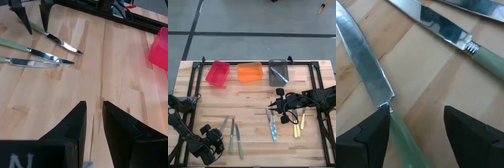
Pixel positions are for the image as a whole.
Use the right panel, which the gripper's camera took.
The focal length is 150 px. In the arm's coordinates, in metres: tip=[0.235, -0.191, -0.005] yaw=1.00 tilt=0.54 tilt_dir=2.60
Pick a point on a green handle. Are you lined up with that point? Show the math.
Green handle: pixel (403, 137)
Where the gripper would land: (416, 112)
Offset right in the image ~ -0.010 m
Offset up in the image ~ -0.018 m
Image right, in the arm's axes = (cos(yaw), sin(yaw)) = (cos(1.00), sin(1.00)) = (0.540, 0.841)
Image up, in the arm's axes = (-sin(yaw), cos(yaw)) = (-0.841, 0.540)
Move = offset right * image right + offset up * image up = -0.010 * (0.540, 0.841) + (-0.018) * (-0.841, 0.540) = (0.010, -0.018) m
New position = tip + move = (0.235, -0.191) + (0.010, -0.018) = (0.245, -0.209) m
Distance to move = sqrt(0.010**2 + (-0.018)**2) = 0.021 m
Lined up (within 0.02 m)? 0.021 >= 0.02, so no
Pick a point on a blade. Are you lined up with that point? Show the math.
Blade: pixel (362, 61)
Where the gripper would land: (416, 112)
Offset right in the image ~ -0.043 m
Offset up in the image ~ 0.041 m
Image right, in the arm's axes = (cos(yaw), sin(yaw)) = (cos(1.00), sin(1.00)) = (0.540, 0.841)
Image up, in the arm's axes = (-sin(yaw), cos(yaw)) = (-0.841, 0.540)
Move = offset right * image right + offset up * image up = -0.043 * (0.540, 0.841) + 0.041 * (-0.841, 0.540) = (-0.058, -0.014) m
New position = tip + move = (0.235, -0.191) + (-0.058, -0.014) = (0.177, -0.205) m
Distance to move = sqrt((-0.058)**2 + (-0.014)**2) = 0.060 m
Lined up (within 0.02 m)? 0.060 >= 0.02, so no
